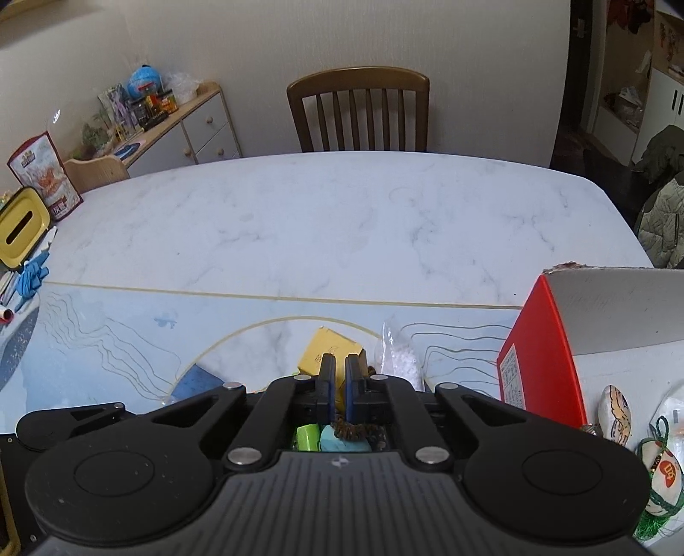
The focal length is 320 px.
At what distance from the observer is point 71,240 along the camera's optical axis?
0.492m

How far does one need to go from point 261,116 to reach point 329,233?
3.189ft

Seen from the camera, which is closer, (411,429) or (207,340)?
(411,429)

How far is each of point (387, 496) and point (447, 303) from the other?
260mm

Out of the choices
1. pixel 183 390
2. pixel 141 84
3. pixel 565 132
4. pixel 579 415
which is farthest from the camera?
pixel 565 132

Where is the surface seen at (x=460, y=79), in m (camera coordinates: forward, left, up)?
(0.880, -0.420, 0.708)

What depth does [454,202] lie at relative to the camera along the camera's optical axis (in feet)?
1.254

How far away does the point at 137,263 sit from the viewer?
393 mm

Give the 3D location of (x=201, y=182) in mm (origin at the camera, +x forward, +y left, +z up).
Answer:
(509, 242, 182)

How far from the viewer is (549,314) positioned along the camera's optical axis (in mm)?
148

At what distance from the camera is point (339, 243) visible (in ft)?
1.171

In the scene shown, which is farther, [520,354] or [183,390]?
[183,390]

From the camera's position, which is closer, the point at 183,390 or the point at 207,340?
the point at 183,390

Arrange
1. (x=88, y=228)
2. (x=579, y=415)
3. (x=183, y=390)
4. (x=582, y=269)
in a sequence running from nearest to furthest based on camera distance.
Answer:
(x=579, y=415) < (x=582, y=269) < (x=183, y=390) < (x=88, y=228)

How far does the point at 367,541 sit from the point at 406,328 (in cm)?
24.7

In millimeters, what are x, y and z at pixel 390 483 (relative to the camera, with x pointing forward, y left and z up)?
(49, -9, -35)

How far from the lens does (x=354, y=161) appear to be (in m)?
0.473

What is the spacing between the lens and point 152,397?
0.845 feet

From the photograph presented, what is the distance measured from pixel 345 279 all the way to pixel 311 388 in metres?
0.225

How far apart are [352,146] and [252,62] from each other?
491 mm

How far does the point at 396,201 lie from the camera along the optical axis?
1.294ft

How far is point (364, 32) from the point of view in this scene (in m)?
0.805

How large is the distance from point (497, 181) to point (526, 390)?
1.092 ft
